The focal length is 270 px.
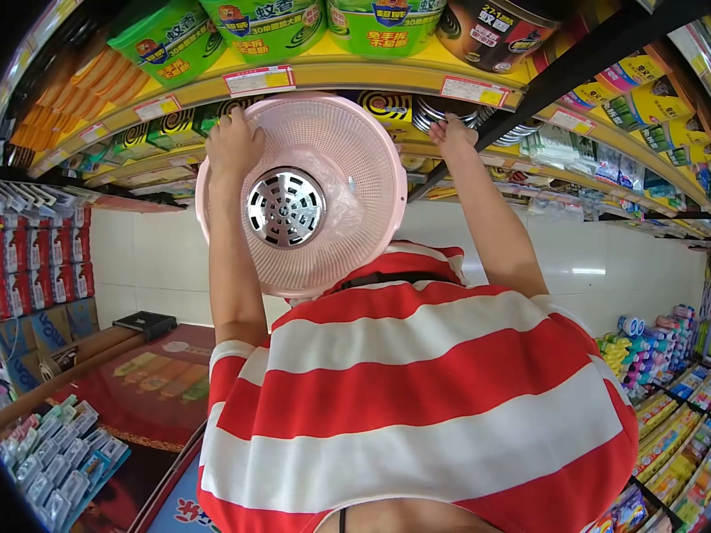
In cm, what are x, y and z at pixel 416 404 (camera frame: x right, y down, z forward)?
(4.1, 9.6, 16.9)

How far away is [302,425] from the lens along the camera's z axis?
175 millimetres

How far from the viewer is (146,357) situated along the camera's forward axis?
931mm

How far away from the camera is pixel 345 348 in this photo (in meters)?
0.23

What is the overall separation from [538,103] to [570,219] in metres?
1.20

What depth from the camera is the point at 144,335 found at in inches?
43.85

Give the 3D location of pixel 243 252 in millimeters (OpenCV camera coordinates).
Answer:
(-144, -18, 332)

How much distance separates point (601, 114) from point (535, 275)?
32.2cm

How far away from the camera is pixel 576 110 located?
25.4 cm

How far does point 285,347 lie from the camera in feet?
0.79

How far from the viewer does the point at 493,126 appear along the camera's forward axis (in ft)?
1.23

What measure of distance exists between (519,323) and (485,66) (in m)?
0.31

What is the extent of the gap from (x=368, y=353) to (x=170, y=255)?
174.8 cm

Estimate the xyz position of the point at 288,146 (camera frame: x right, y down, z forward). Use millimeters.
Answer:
(-121, -214, 445)

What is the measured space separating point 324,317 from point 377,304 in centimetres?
5.7

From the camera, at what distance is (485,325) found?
0.669ft

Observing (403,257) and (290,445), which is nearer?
(290,445)

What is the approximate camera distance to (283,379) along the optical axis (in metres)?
0.21

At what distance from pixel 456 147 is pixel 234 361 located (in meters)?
0.41
